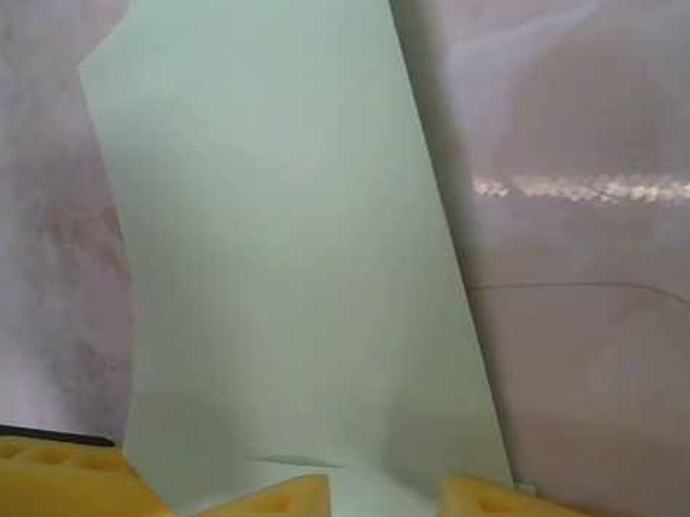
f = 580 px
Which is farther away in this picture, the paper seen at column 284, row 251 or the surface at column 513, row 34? the paper seen at column 284, row 251
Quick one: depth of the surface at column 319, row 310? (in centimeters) 10.5 cm
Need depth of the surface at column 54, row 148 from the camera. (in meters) 0.167 m
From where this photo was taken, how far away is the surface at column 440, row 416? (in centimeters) 9.0 cm
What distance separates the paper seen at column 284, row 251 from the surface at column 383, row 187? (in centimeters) 2.7 cm
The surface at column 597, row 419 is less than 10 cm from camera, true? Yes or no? yes
